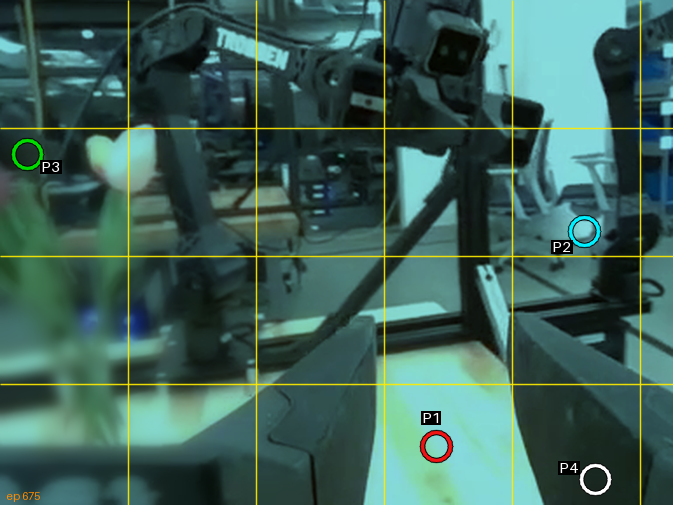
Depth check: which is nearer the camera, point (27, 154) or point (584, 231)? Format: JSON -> {"value": "point (27, 154)"}
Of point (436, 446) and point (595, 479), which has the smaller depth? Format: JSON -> {"value": "point (595, 479)"}
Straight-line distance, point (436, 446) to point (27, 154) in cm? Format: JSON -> {"value_cm": 41.5}
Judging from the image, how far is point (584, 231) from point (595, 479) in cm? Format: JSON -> {"value_cm": 433.7}
